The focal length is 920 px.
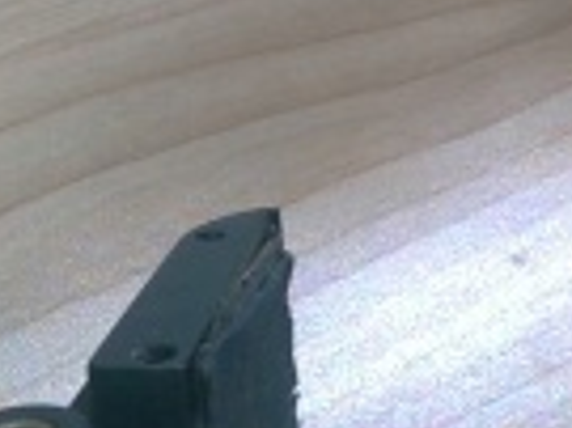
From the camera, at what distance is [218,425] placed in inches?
3.14

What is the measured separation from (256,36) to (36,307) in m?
0.062

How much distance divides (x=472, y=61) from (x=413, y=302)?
0.167 ft

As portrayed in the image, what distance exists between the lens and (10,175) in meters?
0.156

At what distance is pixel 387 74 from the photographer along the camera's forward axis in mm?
169

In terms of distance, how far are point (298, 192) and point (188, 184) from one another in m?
0.018

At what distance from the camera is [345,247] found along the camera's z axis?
5.97 inches

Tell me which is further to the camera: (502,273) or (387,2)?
(387,2)

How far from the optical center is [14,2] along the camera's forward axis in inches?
6.81

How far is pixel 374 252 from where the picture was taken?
5.95 inches

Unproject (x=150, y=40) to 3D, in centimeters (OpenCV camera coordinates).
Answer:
(-2.2, -3.0, 17.0)

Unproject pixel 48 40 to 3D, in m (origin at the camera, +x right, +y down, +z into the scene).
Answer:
(-0.039, -0.029, 0.169)

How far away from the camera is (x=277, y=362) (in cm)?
10.0

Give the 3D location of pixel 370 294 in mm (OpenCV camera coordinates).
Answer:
(14, 13, 147)

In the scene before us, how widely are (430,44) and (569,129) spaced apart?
30mm

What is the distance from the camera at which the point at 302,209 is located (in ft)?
0.508

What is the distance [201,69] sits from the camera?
0.549 feet

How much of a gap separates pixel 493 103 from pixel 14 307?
87 mm

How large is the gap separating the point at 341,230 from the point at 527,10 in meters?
0.062
